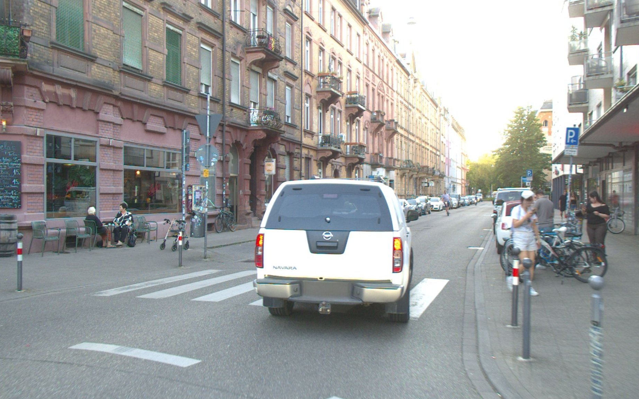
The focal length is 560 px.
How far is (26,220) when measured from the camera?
46.6 feet

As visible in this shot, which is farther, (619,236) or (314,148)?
(314,148)

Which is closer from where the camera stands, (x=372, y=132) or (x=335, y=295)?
(x=335, y=295)

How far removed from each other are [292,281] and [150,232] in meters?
13.7

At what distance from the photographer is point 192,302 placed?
8.30 metres

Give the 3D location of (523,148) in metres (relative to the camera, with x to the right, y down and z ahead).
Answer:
(26.54, -6.38, 72.21)

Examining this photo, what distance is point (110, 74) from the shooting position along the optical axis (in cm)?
1715

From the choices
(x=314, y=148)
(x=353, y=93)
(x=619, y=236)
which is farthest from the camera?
(x=353, y=93)

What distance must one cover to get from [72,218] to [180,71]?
7759 mm

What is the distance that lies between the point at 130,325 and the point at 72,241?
34.2 feet

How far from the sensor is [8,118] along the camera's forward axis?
549 inches

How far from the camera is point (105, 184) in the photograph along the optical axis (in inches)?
667

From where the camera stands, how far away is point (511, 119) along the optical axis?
233ft

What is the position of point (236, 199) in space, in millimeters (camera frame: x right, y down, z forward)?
(-3852, 2, 25904)

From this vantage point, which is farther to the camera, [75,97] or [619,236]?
[619,236]

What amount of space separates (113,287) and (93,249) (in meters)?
6.48

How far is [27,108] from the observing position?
14202 millimetres

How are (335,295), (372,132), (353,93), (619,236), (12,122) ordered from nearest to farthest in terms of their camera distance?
(335,295)
(12,122)
(619,236)
(353,93)
(372,132)

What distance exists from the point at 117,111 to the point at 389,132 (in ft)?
130

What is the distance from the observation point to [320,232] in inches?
244

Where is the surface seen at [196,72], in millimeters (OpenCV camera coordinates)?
(-4864, -4778, 22055)

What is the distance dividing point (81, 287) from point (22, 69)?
6.75 meters

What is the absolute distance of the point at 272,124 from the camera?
2697 cm
